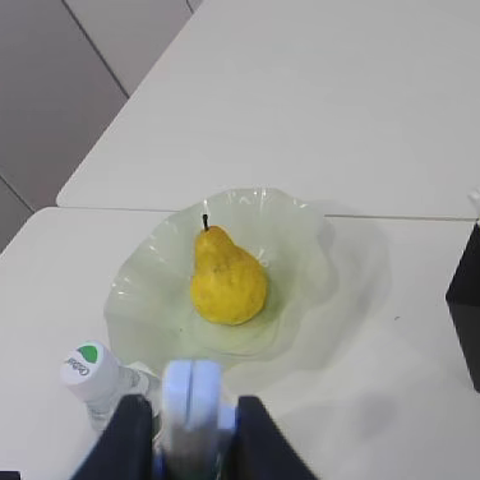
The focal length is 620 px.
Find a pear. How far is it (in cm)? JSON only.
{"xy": [229, 286], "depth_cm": 53.8}
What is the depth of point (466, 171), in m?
0.570
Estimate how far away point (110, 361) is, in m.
0.368
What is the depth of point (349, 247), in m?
0.578
